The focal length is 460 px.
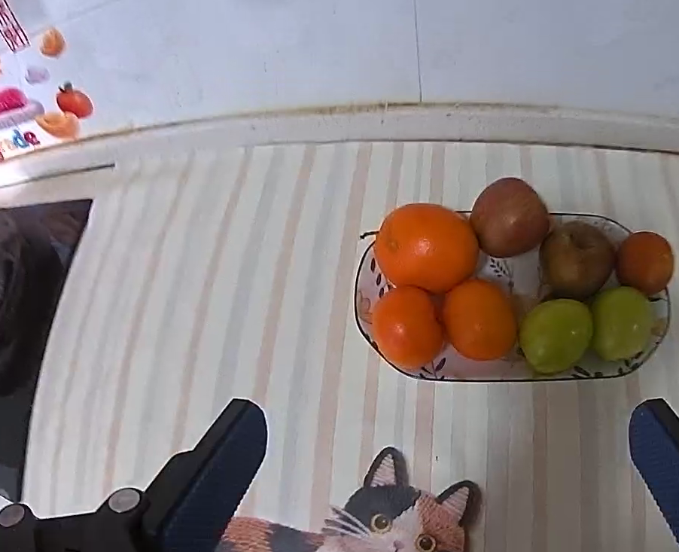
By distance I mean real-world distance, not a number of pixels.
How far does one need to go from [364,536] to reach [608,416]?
224 mm

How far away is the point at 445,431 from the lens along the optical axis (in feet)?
1.154

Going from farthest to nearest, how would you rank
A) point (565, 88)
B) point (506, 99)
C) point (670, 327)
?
point (506, 99), point (565, 88), point (670, 327)

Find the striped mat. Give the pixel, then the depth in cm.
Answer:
[307,300], 43.3 cm

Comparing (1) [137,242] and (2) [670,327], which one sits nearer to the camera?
(2) [670,327]

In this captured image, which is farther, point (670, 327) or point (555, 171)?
point (555, 171)

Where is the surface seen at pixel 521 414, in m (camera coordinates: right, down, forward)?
(0.144, 0.115, 0.343)

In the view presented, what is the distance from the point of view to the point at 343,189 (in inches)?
19.03

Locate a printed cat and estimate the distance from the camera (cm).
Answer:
(366, 548), 32.2 cm

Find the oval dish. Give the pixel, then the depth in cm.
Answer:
(657, 338), 31.5 cm

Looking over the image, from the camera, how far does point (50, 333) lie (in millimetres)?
487

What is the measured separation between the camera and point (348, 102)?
0.476 m

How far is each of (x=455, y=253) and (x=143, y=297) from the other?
336 mm

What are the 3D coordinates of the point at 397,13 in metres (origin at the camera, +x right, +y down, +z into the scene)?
(0.041, -0.235, 0.364)

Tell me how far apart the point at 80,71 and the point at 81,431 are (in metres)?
0.403

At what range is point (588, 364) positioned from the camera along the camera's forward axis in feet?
1.078

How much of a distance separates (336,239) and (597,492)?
0.333 metres

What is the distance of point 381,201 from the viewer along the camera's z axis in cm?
46.7

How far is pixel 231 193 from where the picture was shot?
515 mm

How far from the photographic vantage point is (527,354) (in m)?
0.324
